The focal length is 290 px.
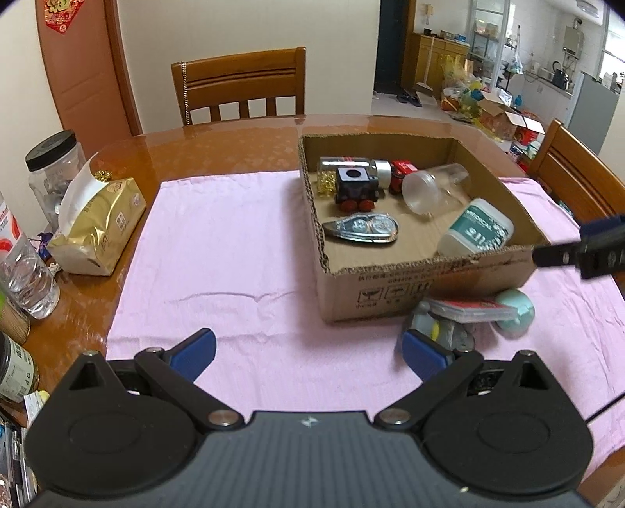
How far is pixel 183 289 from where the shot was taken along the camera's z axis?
0.936ft

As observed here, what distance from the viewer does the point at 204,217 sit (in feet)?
1.177

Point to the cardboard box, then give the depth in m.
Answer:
(426,270), 0.218 m

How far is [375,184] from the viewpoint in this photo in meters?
0.324

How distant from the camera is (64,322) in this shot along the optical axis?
249 millimetres

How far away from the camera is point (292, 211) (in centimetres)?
36.6

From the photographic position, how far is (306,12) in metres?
1.363

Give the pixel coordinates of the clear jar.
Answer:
[434,188]

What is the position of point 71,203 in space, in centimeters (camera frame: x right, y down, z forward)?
(-28.2, -7.1, 25.5)

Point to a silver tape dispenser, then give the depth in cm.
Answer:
(361, 231), 30.4 cm

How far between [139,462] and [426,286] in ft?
0.790

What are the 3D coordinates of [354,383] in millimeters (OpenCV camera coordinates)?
(38, 101, 227)

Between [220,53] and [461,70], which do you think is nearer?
[220,53]

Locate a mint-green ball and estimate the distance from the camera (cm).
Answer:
[516,311], 22.3 cm

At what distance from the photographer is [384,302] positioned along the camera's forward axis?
24.7 centimetres

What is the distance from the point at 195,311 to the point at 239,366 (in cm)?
7.5

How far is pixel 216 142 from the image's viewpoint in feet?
1.661

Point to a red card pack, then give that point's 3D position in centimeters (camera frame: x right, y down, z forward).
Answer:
(469,309), at (12.8, 3.7, 20.5)

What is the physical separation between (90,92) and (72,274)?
1652 mm

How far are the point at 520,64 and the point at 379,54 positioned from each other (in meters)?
2.175

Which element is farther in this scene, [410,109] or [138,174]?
[410,109]

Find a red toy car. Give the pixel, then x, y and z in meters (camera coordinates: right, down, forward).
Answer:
(402,172), at (0.126, -0.121, 0.363)

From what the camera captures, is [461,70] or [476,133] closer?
[476,133]
